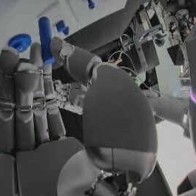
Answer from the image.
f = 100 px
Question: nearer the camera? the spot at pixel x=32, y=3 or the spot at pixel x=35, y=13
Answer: spot at pixel x=32, y=3

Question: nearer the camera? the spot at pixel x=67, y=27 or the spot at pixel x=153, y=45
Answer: spot at pixel x=67, y=27

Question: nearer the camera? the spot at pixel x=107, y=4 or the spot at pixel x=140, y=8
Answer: spot at pixel x=107, y=4

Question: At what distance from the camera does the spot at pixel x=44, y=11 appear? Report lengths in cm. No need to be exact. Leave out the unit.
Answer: 14

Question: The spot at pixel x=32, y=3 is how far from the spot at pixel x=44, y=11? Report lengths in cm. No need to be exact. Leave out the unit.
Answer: 4

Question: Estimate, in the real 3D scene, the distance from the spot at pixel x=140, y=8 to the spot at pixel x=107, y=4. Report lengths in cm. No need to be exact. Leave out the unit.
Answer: 127

